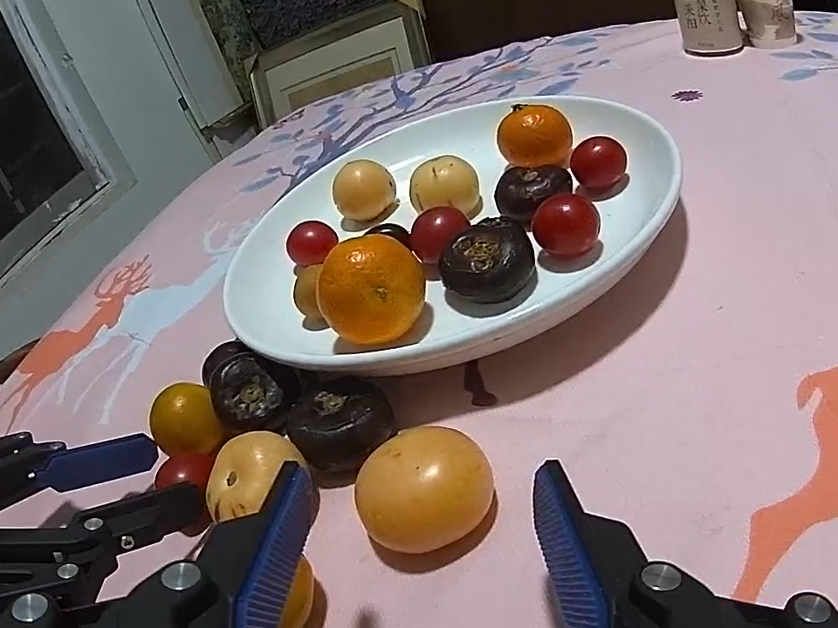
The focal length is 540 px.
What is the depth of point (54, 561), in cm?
13.2
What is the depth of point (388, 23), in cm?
130.6
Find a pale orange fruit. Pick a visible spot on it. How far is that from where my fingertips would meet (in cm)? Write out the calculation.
Where the fingertips would meet: at (429, 486), depth ≈ 12.9 cm
Pale orange fruit: at (424, 501), depth ≈ 15.1 cm
Ahead = object depth - fingertip depth = 15.1 - 12.9 = 2.2 cm
Right of the fingertips ≈ -0.1 cm
Down from the fingertips ≈ 1.1 cm
Straight-line distance = √(ahead² + right² + down²) = √(2.2² + (-0.1)² + 1.1²) = 2.5 cm
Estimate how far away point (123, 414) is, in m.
0.289
